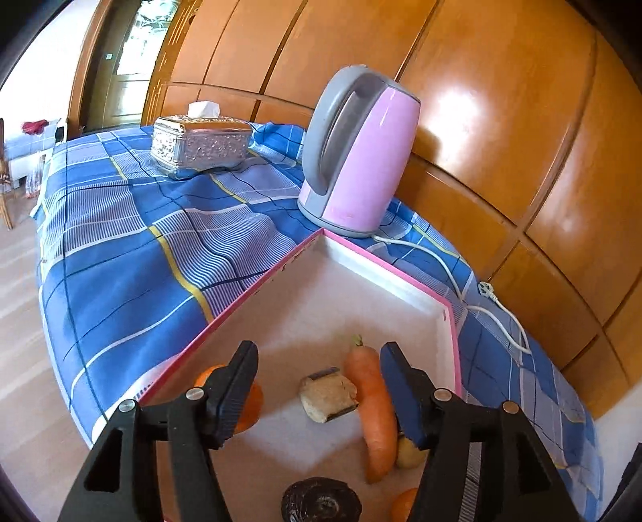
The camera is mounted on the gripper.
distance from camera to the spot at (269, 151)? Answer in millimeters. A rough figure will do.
584 mm
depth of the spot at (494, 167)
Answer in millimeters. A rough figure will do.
369 mm
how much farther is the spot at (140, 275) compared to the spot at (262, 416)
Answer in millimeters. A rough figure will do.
36 mm
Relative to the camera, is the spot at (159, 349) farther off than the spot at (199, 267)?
no
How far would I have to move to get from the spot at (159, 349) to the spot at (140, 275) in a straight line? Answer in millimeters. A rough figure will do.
76 mm
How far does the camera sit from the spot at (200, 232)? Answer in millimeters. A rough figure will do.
249 mm
